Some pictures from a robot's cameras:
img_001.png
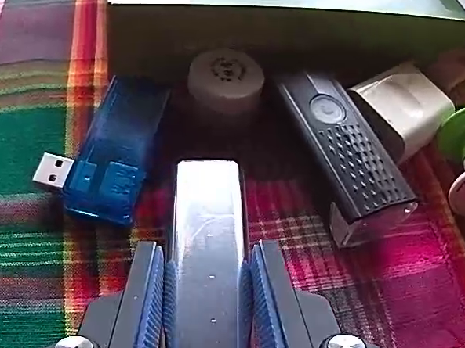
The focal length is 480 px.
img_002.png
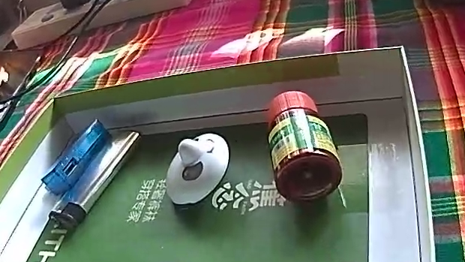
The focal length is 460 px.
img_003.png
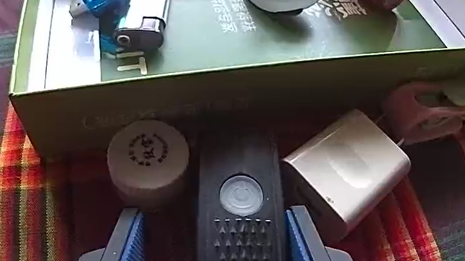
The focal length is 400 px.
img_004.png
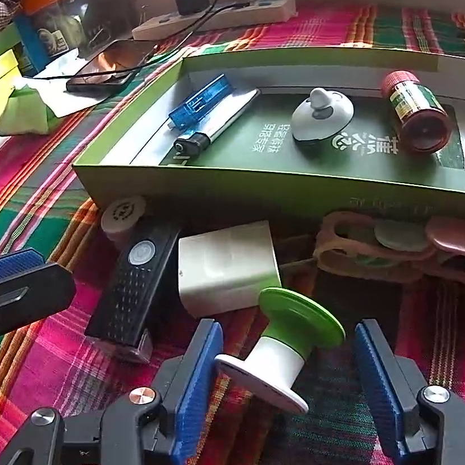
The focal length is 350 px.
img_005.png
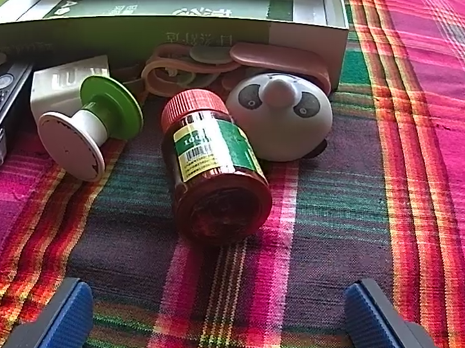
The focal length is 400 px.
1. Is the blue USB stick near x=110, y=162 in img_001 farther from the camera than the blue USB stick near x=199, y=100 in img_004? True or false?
false
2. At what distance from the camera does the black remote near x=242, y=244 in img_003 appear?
10.6 cm
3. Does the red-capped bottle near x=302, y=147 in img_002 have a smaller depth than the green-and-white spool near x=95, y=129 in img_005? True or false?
false
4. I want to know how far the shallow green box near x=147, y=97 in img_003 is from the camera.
12.7 cm
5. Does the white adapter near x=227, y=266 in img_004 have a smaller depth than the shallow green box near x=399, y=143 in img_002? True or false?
true
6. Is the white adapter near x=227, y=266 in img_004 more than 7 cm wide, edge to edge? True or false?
false
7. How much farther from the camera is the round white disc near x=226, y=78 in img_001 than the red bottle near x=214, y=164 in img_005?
5.3 cm
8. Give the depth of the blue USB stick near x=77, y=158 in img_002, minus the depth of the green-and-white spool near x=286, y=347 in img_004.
16.8 cm
